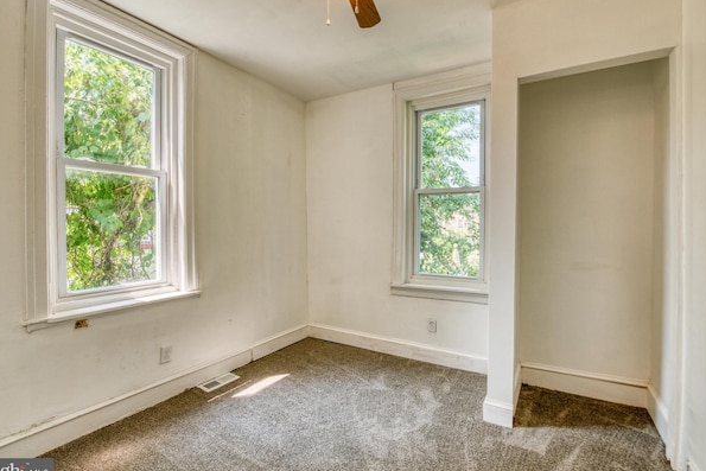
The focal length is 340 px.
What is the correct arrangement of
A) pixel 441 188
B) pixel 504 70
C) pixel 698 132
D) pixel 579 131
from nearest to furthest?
pixel 698 132 < pixel 504 70 < pixel 579 131 < pixel 441 188

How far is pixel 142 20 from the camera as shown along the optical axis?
7.03 feet

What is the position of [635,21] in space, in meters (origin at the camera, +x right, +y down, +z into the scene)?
(1.42, -1.08, 1.71)

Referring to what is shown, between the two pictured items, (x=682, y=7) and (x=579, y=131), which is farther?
(x=579, y=131)

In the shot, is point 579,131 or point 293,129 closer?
point 579,131

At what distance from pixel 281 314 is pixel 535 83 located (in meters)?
2.88

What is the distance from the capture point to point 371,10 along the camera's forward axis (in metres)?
1.63

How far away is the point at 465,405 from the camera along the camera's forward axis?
226 cm

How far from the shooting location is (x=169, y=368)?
7.73 feet

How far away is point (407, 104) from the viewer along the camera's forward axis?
3.13 m

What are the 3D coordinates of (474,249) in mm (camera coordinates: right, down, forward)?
(1026, 118, 2893)

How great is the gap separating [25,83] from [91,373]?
158 cm

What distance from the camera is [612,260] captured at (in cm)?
228

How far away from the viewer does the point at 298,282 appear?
3546 mm

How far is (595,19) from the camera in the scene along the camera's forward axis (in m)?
1.79

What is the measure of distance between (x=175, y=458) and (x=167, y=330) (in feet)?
2.82

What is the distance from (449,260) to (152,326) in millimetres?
2338

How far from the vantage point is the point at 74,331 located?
1888mm

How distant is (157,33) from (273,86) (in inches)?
43.0

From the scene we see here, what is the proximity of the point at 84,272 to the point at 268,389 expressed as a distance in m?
1.41

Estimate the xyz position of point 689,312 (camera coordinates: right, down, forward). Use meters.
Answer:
(1.58, 0.36, 1.61)

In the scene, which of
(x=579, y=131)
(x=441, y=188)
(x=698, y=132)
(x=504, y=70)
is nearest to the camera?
(x=698, y=132)

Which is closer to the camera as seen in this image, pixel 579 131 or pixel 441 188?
pixel 579 131
